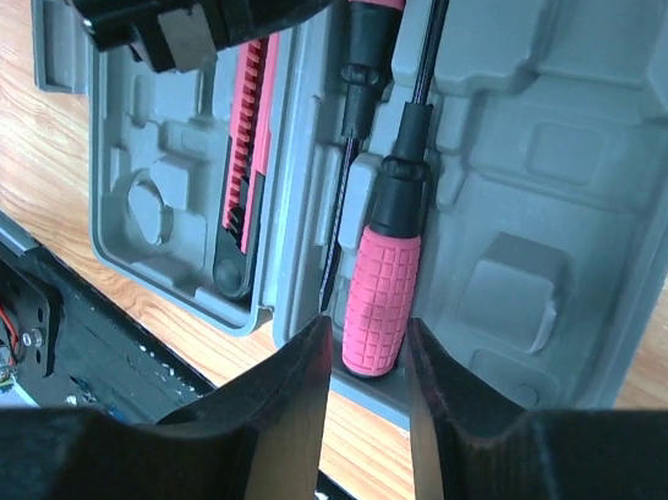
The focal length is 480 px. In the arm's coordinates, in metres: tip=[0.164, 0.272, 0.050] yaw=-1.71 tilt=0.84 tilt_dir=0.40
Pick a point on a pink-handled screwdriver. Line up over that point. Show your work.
Pink-handled screwdriver: pixel (387, 264)
Spot straight below the gripper: (389, 318)
Gap right in the image ≈ 0.000 m
Gap up in the image ≈ 0.018 m
Image right, in the arm's axes = (cos(yaw), sin(yaw)) = (cos(-1.71), sin(-1.71)) = (-0.139, -0.990)
Image up, in the arm's axes = (-sin(yaw), cos(yaw)) = (0.990, -0.139)
Move = gap right · image right + gap up · image up = 0.000 · (-0.139, -0.990) + 0.018 · (0.990, -0.139) = (0.018, -0.003) m
New position = tip + move = (0.164, 0.272) + (0.018, -0.003) = (0.182, 0.269) m
Distance to move = √(0.018² + (-0.003)²) = 0.018 m
Lined up before the move (within 0.02 m)? 0.018 < 0.02, so yes
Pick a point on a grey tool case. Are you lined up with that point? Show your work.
Grey tool case: pixel (585, 95)
Spot straight below the gripper: (389, 318)
Gap right in the image ≈ 0.056 m
Gap up in the image ≈ 0.069 m
Image right, in the arm's axes = (cos(yaw), sin(yaw)) = (cos(-1.71), sin(-1.71)) = (-0.139, -0.990)
Image up, in the arm's axes = (-sin(yaw), cos(yaw)) = (0.990, -0.139)
Move = gap right · image right + gap up · image up = 0.056 · (-0.139, -0.990) + 0.069 · (0.990, -0.139) = (0.061, -0.065) m
New position = tip + move = (0.164, 0.272) + (0.061, -0.065) = (0.225, 0.207) m
Distance to move = √(0.061² + (-0.065)²) = 0.089 m
Lined up (within 0.02 m)? 0.089 ≥ 0.02, so no
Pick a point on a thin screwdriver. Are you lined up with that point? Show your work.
Thin screwdriver: pixel (379, 0)
Spot straight below the gripper: (389, 318)
Gap right in the image ≈ -0.003 m
Gap up in the image ≈ 0.101 m
Image right, in the arm's axes = (cos(yaw), sin(yaw)) = (cos(-1.71), sin(-1.71)) = (-0.139, -0.990)
Image up, in the arm's axes = (-sin(yaw), cos(yaw)) = (0.990, -0.139)
Move = gap right · image right + gap up · image up = -0.003 · (-0.139, -0.990) + 0.101 · (0.990, -0.139) = (0.100, -0.011) m
New position = tip + move = (0.164, 0.272) + (0.100, -0.011) = (0.264, 0.261) m
Distance to move = √(0.100² + (-0.011)²) = 0.101 m
Lined up (within 0.02 m)? 0.101 ≥ 0.02, so no
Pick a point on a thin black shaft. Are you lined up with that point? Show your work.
Thin black shaft: pixel (425, 86)
Spot straight below the gripper: (389, 318)
Gap right in the image ≈ 0.011 m
Gap up in the image ≈ 0.074 m
Image right, in the arm's axes = (cos(yaw), sin(yaw)) = (cos(-1.71), sin(-1.71)) = (-0.139, -0.990)
Image up, in the arm's axes = (-sin(yaw), cos(yaw)) = (0.990, -0.139)
Move = gap right · image right + gap up · image up = 0.011 · (-0.139, -0.990) + 0.074 · (0.990, -0.139) = (0.072, -0.021) m
New position = tip + move = (0.164, 0.272) + (0.072, -0.021) = (0.236, 0.251) m
Distance to move = √(0.072² + (-0.021)²) = 0.075 m
Lined up (within 0.02 m)? 0.075 ≥ 0.02, so no
